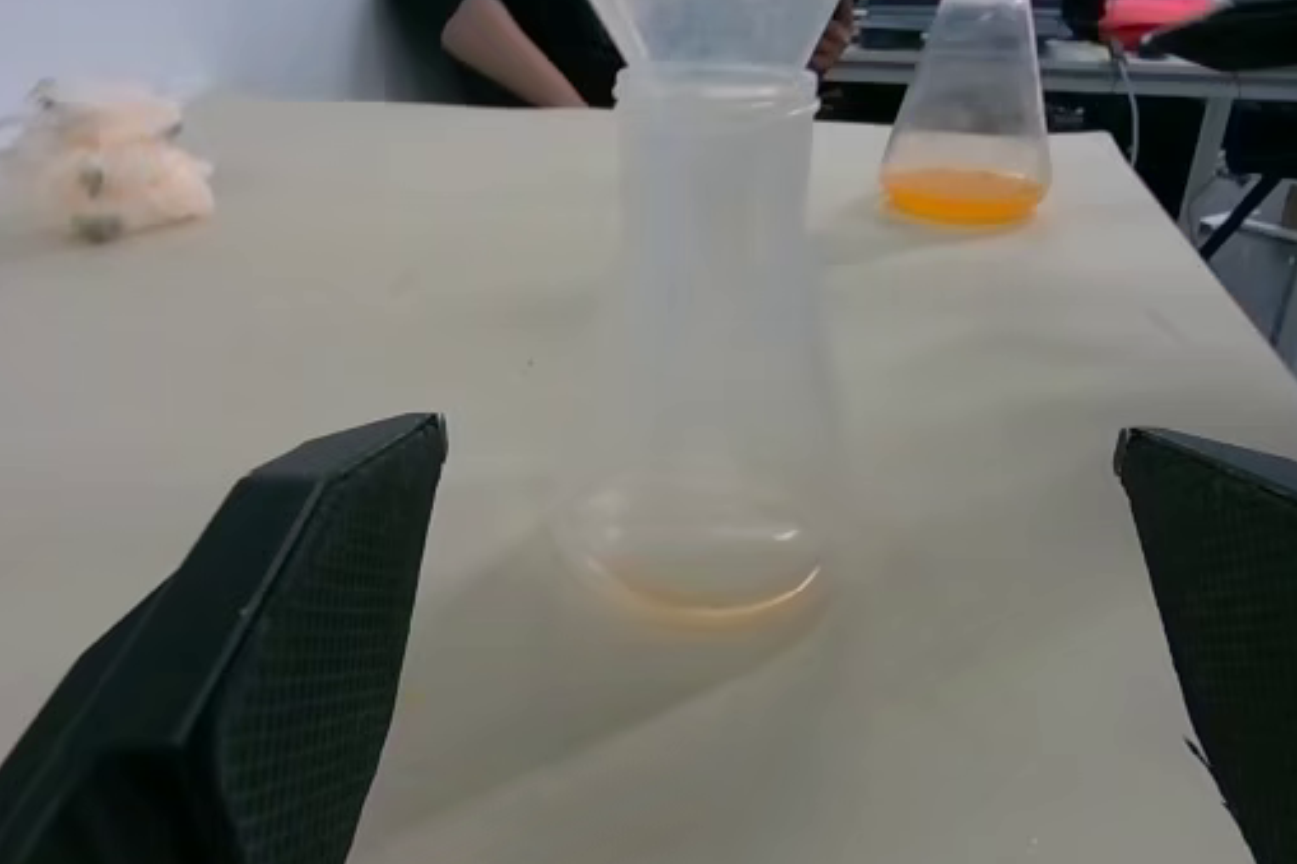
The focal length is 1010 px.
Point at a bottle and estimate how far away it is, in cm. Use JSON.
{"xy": [969, 156], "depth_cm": 50.5}
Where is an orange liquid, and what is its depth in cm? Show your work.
Position in the image: (933, 194)
Edges: (888, 196), (1043, 196)
Apparent size = 1043 - 888 = 155 px
Real size ≈ 8.0 cm
Distance from the camera = focal length · real size / apparent size = 1010 · 8.0 / 155 = 52.1 cm
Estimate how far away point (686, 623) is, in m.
0.250
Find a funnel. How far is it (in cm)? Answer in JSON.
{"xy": [742, 31], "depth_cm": 20.3}
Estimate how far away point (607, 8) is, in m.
0.209
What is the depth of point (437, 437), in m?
0.103
